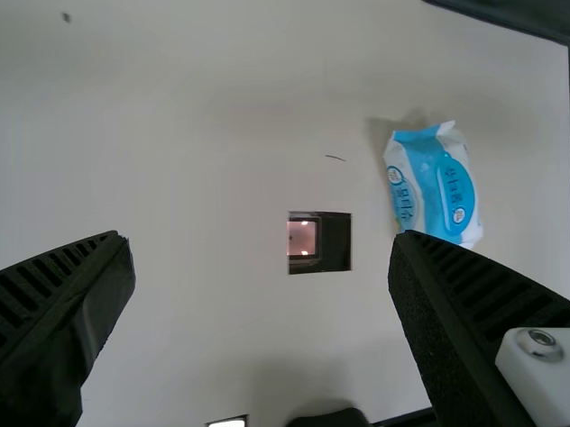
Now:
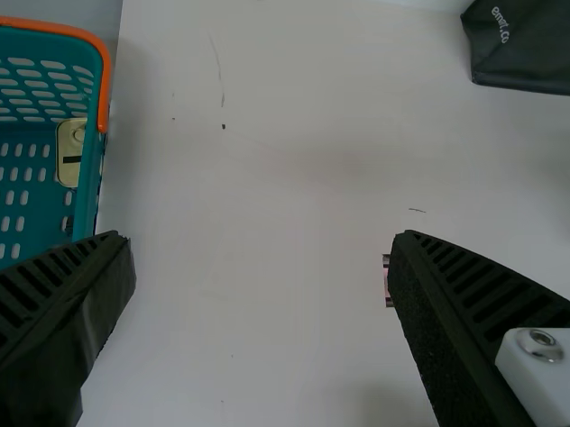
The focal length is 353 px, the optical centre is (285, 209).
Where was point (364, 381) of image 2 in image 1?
[261, 356]
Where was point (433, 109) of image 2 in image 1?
[366, 29]
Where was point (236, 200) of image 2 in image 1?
[95, 137]
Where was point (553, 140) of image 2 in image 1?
[488, 82]
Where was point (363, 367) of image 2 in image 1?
[259, 341]
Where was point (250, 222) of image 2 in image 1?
[115, 168]
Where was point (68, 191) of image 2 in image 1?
out of view
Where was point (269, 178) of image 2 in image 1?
[144, 108]
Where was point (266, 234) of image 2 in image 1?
[139, 186]
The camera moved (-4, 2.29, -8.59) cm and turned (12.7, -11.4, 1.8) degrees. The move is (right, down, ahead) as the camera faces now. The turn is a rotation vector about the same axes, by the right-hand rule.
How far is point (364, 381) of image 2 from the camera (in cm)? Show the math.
Same point in image 1: (261, 356)
Lens distortion: small
Without the rotation = (261, 356) rotated by (-12.7, 11.4, -1.8) degrees = (340, 461)
Disparity in y = 461 - 381 = 80 px
Pixels from centre = 461 - 209 = 252 px
Depth = (focal length * move down - pixels from centre * move ahead) / disparity = (353 * 2.29 - 252 * (-8.59)) / 80 = (808.37 - (-2164.68)) / 80 = 2973.05 / 80 = 37.2 cm
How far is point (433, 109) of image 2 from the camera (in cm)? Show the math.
Same point in image 1: (366, 29)
Lens distortion: small
Without the rotation = (366, 29) rotated by (-12.7, 11.4, -1.8) degrees = (430, 108)
Disparity in x = 430 - 433 = -3 px, too small to triangulate
Depth by eye ~ 48.3 cm
